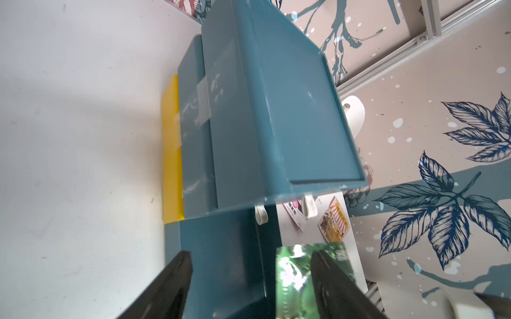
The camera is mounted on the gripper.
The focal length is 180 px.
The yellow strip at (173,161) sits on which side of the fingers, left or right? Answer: left
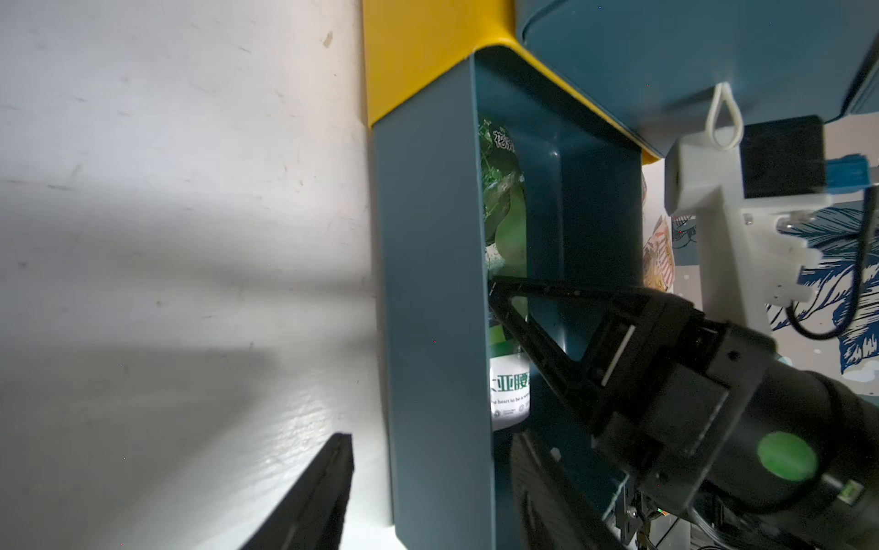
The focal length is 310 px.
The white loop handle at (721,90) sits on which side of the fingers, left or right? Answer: right
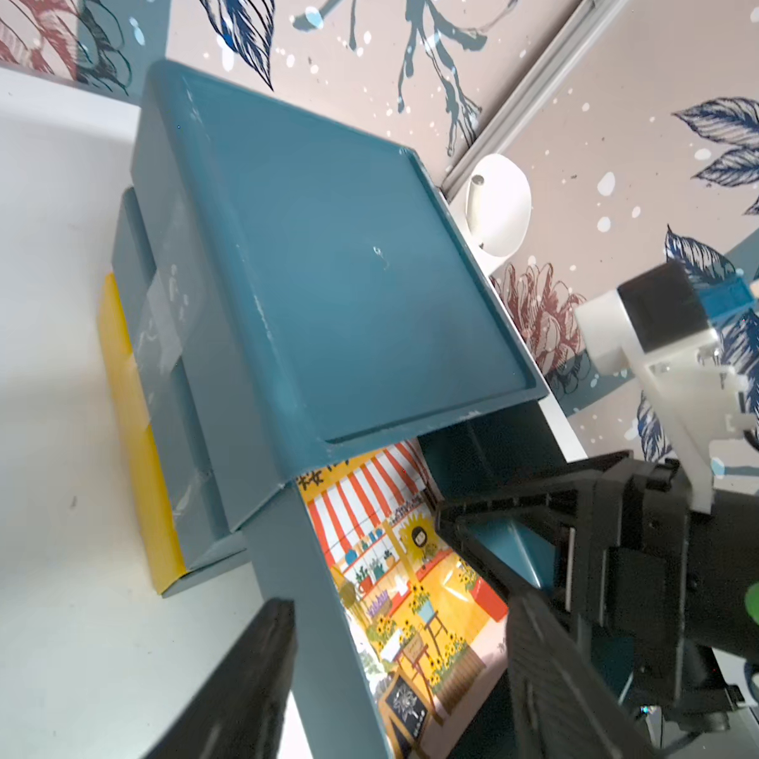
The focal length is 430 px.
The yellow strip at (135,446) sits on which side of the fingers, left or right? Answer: left
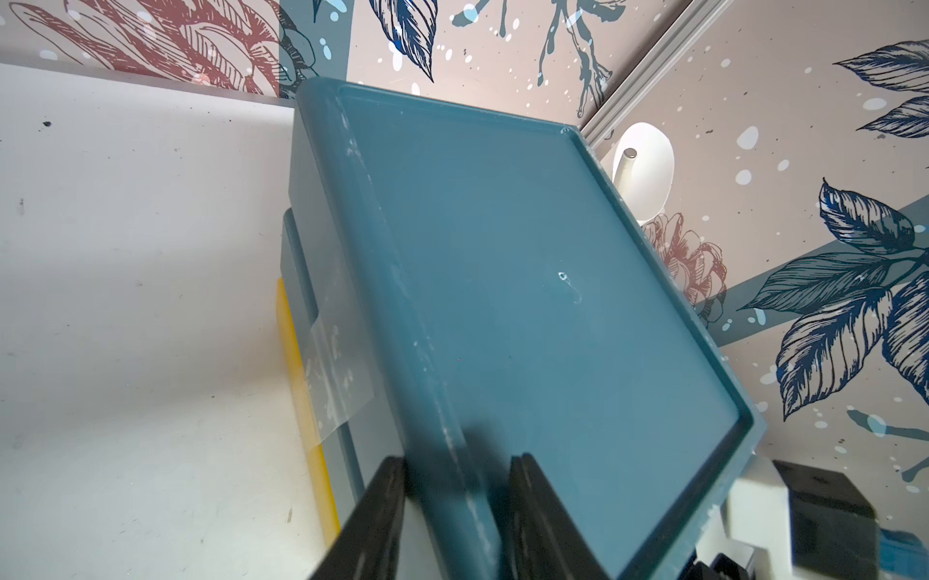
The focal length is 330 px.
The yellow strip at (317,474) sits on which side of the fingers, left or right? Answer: left
